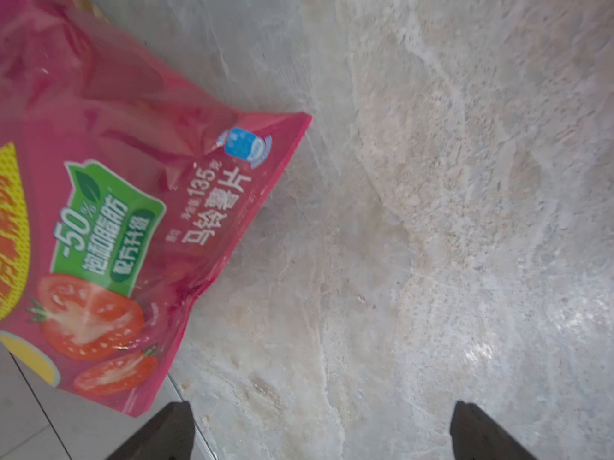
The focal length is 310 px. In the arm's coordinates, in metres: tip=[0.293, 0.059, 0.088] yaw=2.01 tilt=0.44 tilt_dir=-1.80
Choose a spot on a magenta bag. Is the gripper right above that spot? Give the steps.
Magenta bag: pixel (84, 185)
Spot straight below the gripper: (374, 305)
Gap right in the image ≈ -0.097 m
Gap up in the image ≈ 0.062 m
Image right, in the arm's axes = (cos(yaw), sin(yaw)) = (cos(2.01), sin(2.01)) = (-0.425, 0.905)
Image up, in the arm's axes = (-sin(yaw), cos(yaw)) = (-0.905, -0.425)
Move = gap right * image right + gap up * image up = -0.097 * (-0.425, 0.905) + 0.062 * (-0.905, -0.425) = (-0.015, -0.114) m
Goal = tip + move = (0.293, 0.059) + (-0.015, -0.114) = (0.278, -0.055) m
Distance to move = sqrt((-0.015)^2 + (-0.114)^2) = 0.115 m
Lined up (within 0.02 m)? 0.115 >= 0.02, so no
